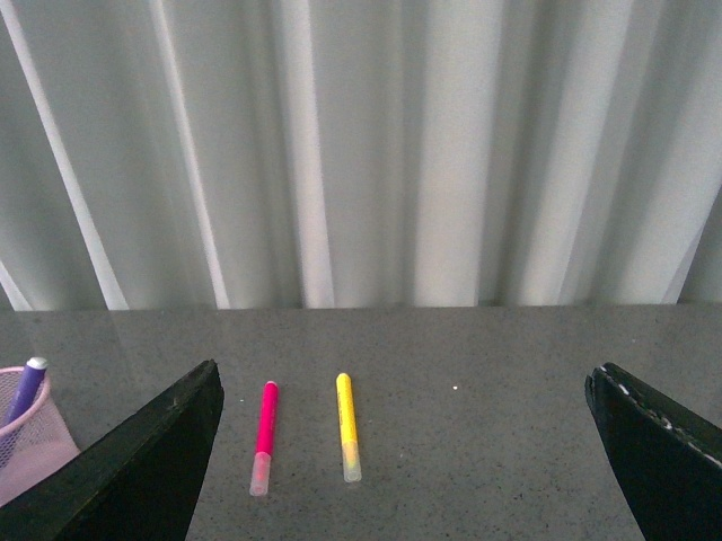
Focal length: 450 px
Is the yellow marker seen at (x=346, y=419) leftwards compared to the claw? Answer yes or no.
yes
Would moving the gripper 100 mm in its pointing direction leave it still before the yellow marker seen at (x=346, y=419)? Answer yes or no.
yes
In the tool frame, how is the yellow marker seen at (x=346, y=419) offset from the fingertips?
left: 24 mm, down: 283 mm, forward: 244 mm
